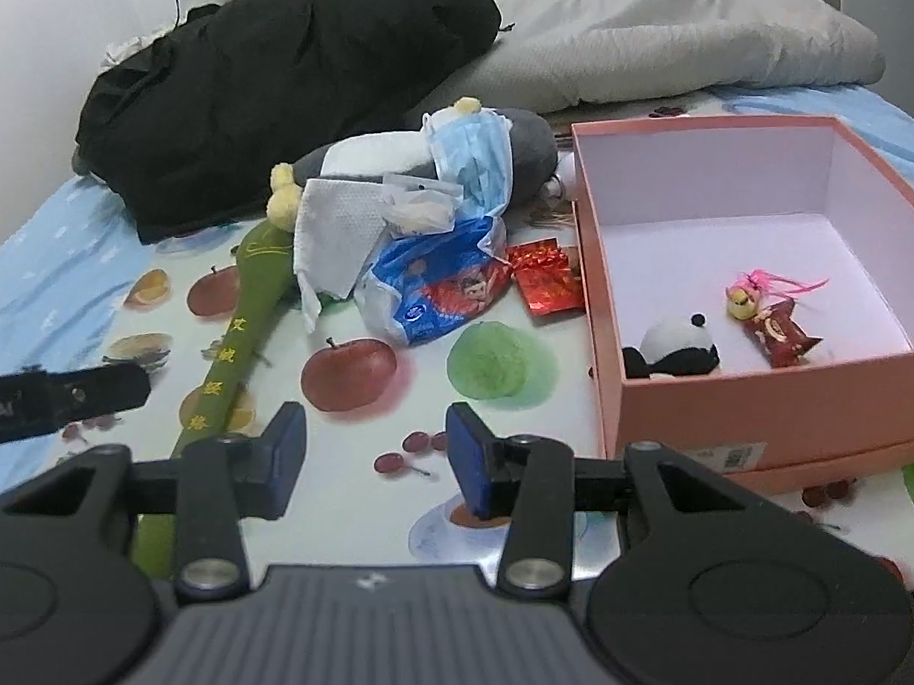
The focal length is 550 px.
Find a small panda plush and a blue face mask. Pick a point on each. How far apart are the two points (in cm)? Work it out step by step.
Small panda plush: at (675, 348), depth ≈ 33.0 cm
Blue face mask: at (478, 162), depth ≈ 53.5 cm
Gap across the image ≈ 19.1 cm
Depth gap = 53.5 - 33.0 = 20.5 cm
Distance = √(gap across the image² + depth gap²) = √(19.1² + 20.5²) = 28.0 cm
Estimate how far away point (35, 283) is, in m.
0.75
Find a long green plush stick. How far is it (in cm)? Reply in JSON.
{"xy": [240, 344], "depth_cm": 48.7}
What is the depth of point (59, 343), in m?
0.60
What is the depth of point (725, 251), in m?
0.47
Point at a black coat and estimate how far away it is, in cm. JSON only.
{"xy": [292, 69], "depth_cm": 72.5}
